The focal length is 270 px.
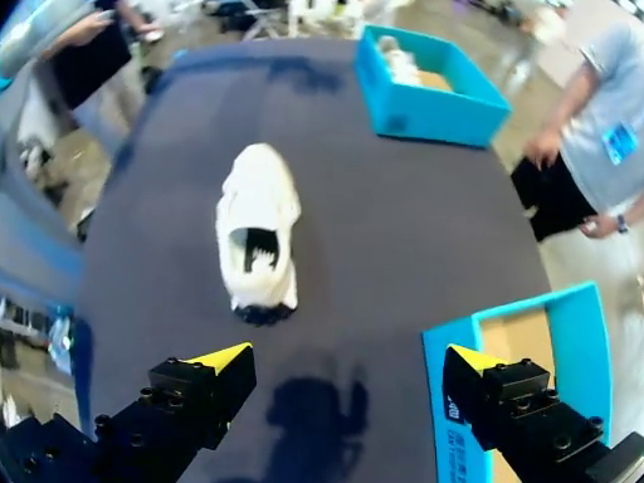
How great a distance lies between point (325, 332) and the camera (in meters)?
0.362

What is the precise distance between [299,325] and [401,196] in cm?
28.9

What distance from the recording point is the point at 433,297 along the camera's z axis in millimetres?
389

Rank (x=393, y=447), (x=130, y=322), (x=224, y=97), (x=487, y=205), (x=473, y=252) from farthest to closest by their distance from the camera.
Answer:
(x=224, y=97) → (x=487, y=205) → (x=473, y=252) → (x=130, y=322) → (x=393, y=447)

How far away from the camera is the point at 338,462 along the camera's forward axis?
0.277 metres

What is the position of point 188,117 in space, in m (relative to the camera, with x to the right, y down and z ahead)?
(-0.339, -0.306, 0.546)

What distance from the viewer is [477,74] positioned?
51.8 centimetres

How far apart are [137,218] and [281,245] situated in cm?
33.1

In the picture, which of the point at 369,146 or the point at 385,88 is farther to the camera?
the point at 369,146

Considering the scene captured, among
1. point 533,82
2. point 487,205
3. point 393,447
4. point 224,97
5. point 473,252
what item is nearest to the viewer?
point 393,447

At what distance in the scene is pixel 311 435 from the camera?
0.295m

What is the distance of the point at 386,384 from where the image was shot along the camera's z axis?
0.330m

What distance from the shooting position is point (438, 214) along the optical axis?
457 mm

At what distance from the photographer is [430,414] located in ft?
1.011

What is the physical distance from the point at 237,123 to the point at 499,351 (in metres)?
0.692

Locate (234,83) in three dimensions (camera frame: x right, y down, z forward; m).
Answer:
(-0.251, -0.432, 0.608)

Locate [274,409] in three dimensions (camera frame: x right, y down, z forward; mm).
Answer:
(-72, 230, 310)

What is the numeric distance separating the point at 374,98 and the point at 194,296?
1.744ft

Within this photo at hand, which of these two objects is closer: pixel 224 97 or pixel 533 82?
pixel 224 97

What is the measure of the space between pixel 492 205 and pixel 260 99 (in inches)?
23.22

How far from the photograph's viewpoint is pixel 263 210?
32.3 centimetres

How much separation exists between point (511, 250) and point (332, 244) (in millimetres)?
361
